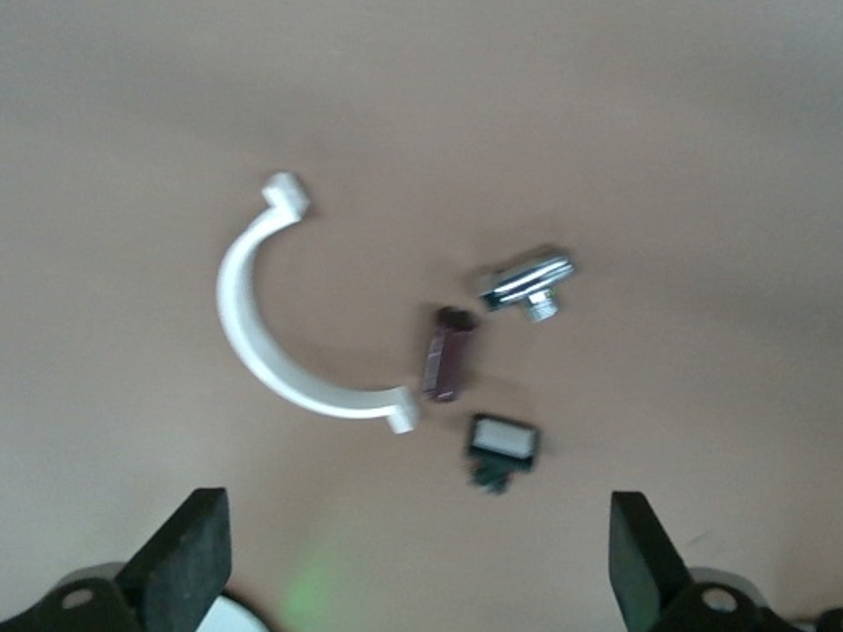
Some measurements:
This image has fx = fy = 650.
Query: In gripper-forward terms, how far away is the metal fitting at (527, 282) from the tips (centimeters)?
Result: The along-axis distance from the fingertips to the metal fitting at (527, 282) works out to 24.2 centimeters.
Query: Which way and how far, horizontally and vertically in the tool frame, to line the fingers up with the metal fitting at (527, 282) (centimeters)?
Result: To center the metal fitting at (527, 282) on the tool axis, the gripper moves 5.1 centimeters to the right and 4.1 centimeters up.
